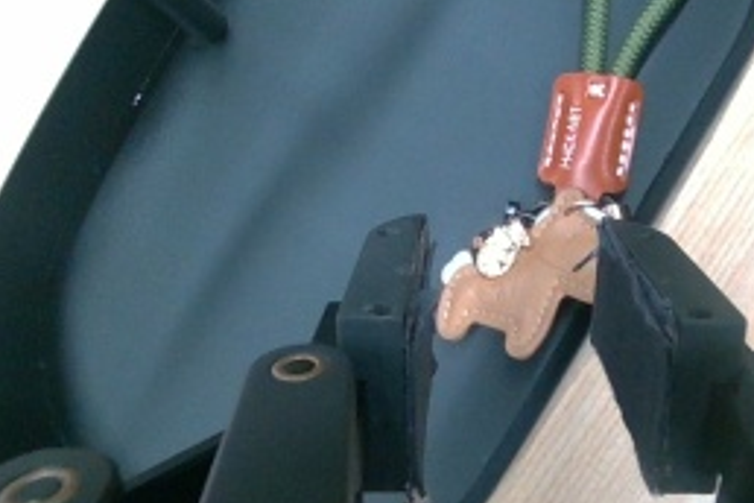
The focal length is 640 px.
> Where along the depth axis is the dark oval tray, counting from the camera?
Looks like 0.20 metres.
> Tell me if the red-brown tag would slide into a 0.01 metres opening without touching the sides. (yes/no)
No
